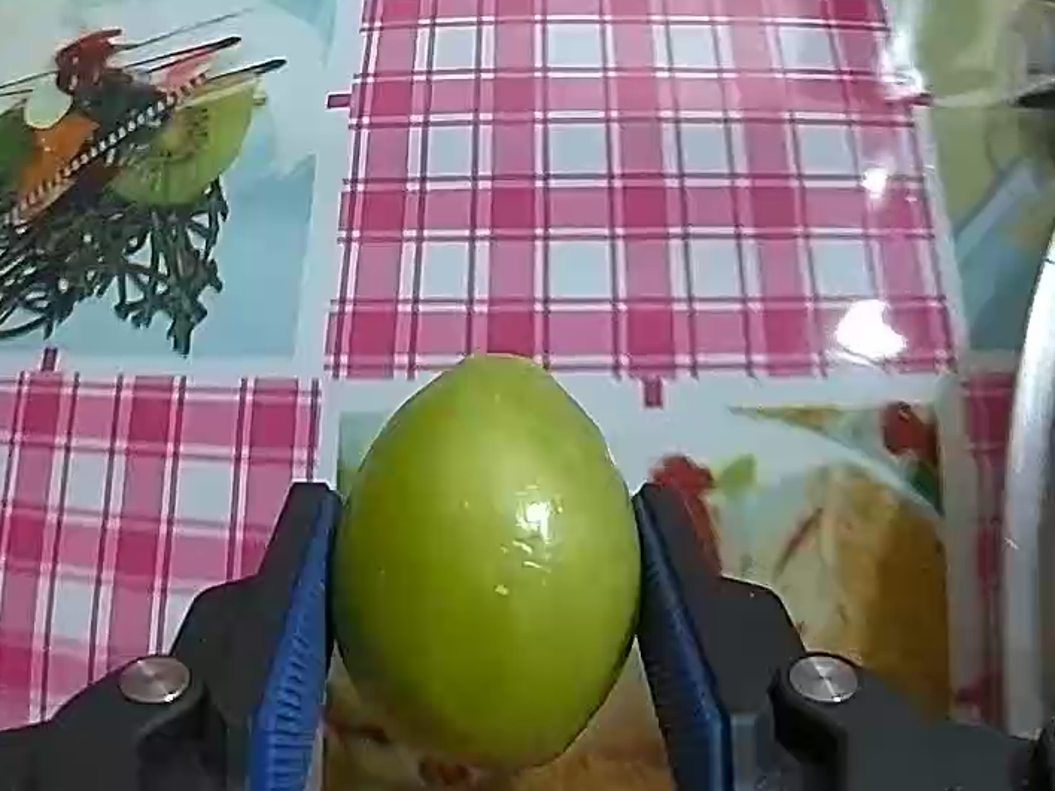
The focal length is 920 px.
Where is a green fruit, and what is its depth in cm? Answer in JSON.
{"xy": [489, 578], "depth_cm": 9.0}
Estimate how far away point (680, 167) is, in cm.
18.2
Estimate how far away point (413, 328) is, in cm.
17.4
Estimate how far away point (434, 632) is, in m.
0.089
